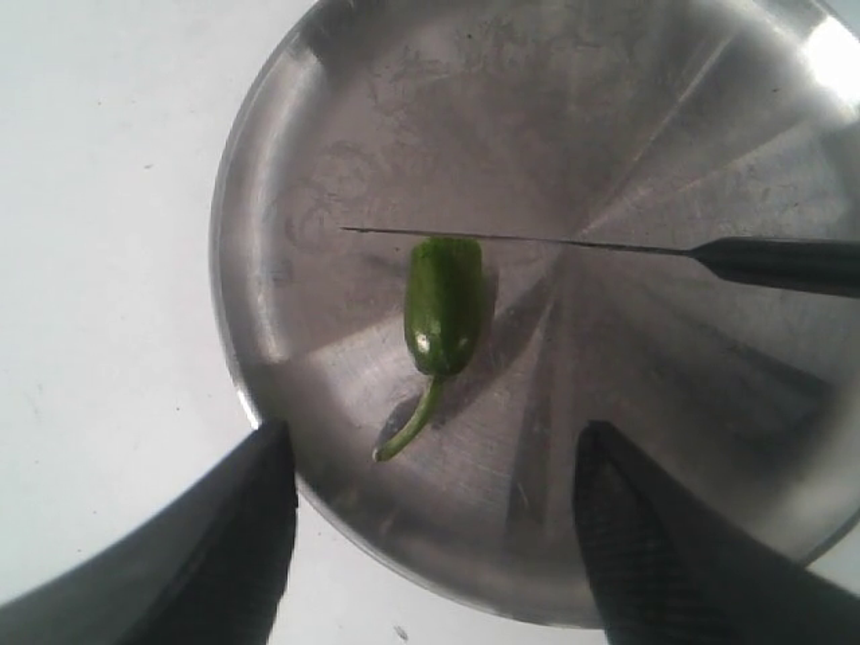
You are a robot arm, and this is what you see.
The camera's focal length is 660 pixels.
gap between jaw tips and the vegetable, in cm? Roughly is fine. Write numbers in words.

ten centimetres

